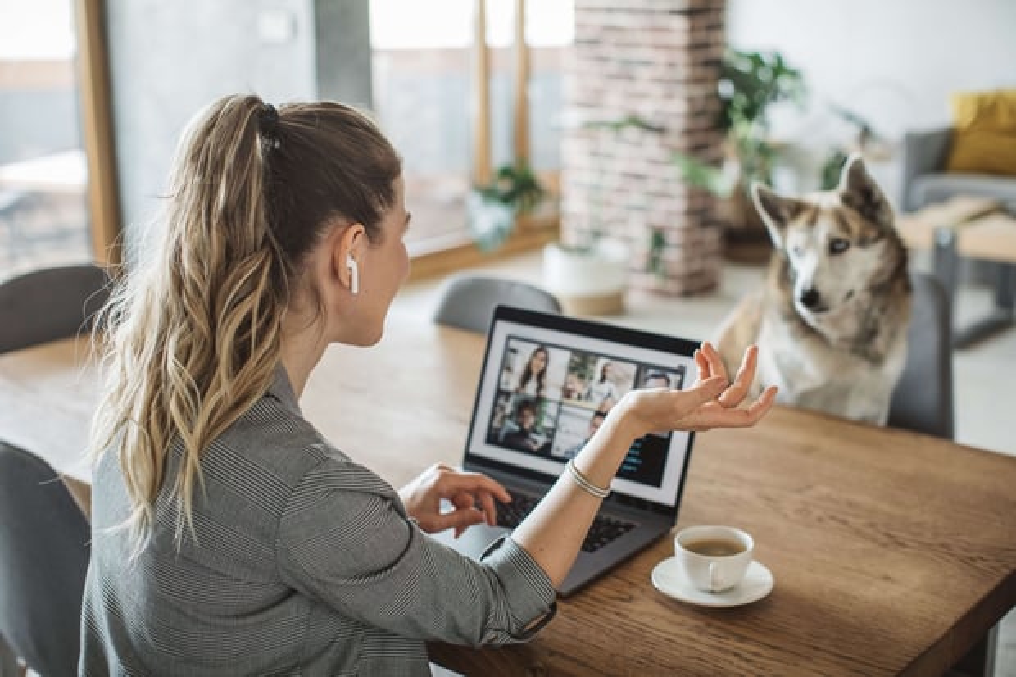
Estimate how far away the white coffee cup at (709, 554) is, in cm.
151.7
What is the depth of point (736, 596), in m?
1.521
